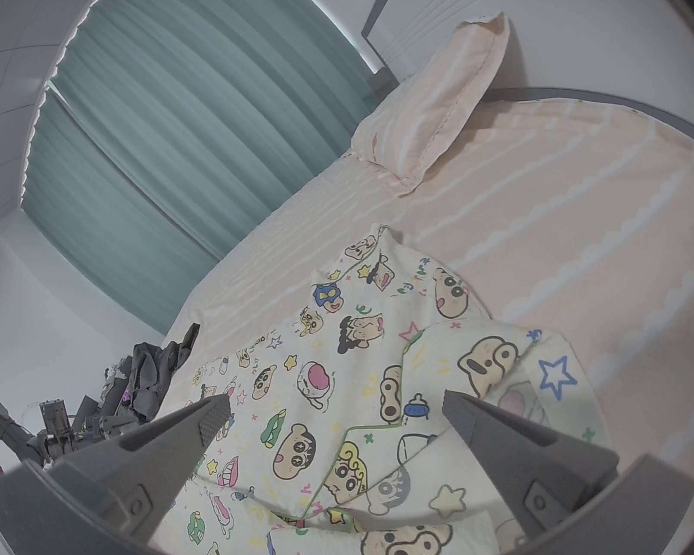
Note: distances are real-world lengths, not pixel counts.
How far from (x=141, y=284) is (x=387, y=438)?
2614mm

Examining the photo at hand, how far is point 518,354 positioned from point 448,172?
0.33 m

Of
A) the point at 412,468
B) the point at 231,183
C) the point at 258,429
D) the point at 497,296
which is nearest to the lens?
the point at 412,468

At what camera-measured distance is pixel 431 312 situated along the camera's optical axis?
0.622 ft

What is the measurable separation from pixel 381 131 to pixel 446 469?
1.916 feet

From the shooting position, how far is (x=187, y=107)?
1.03 meters

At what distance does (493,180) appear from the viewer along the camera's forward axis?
0.869 ft

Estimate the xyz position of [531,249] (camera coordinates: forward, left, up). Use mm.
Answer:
(174, -173, 28)

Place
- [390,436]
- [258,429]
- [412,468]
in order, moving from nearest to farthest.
[412,468] < [390,436] < [258,429]

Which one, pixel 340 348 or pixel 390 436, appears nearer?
pixel 390 436

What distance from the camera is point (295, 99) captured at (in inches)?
45.78

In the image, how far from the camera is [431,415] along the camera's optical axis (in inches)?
5.23

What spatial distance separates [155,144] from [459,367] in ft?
6.61

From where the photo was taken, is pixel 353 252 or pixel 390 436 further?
pixel 353 252

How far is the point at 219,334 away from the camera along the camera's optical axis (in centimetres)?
50.7

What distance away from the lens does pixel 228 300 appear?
25.47 inches

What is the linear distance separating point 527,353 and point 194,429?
188 mm

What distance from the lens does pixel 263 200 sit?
1.50 m

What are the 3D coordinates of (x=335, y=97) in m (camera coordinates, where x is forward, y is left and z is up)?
(1.202, 0.054, 1.157)

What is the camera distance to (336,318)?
10.83 inches

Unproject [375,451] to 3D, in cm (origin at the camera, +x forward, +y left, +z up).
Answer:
(13.7, -2.3, -12.7)

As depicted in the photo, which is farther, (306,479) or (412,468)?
(306,479)

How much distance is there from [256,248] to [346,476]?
873 millimetres
